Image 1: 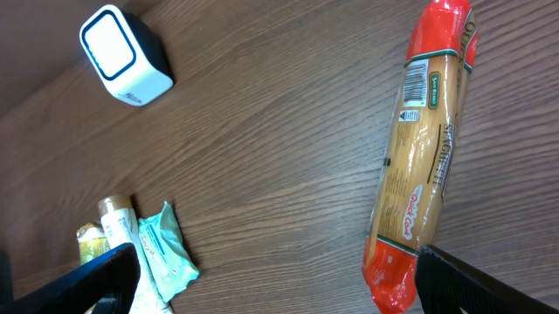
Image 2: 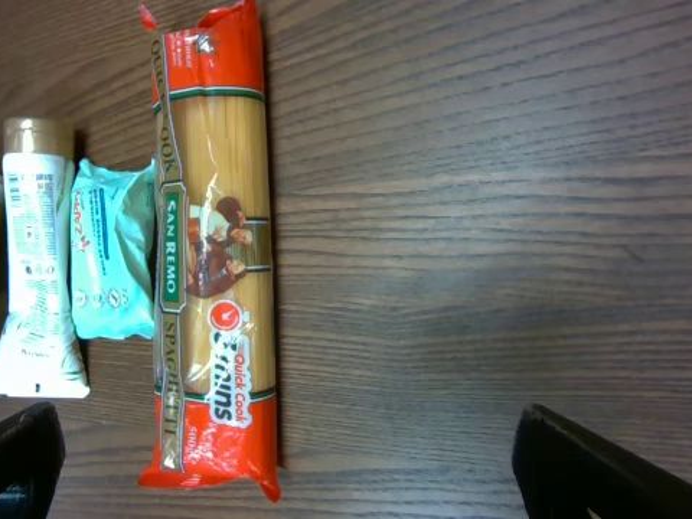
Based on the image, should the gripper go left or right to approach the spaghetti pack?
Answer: Left.
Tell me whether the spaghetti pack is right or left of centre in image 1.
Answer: Right.
